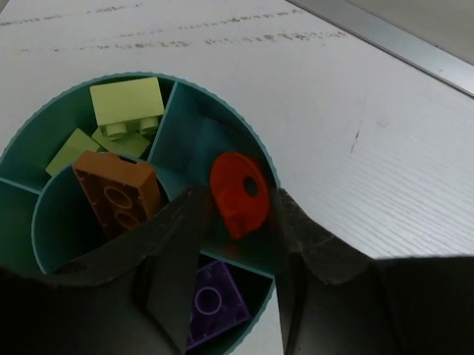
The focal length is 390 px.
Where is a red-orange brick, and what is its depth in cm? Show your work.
Pixel: (240, 178)
Edge pixels: (223, 153), (257, 228)
Span in the image = √((257 - 223)² + (228 - 153)²) = 82 px
True span ≈ 4.8 cm
Depth = focal length × true span / span in the image = 390 × 4.8 / 82 = 22.8 cm
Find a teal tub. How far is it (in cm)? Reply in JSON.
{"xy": [57, 212], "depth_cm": 16.9}
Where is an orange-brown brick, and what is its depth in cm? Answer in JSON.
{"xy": [116, 192], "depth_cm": 15.6}
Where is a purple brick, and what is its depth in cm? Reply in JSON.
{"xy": [218, 300], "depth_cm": 18.5}
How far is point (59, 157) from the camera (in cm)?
22.4
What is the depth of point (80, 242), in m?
0.181
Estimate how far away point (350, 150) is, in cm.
27.1
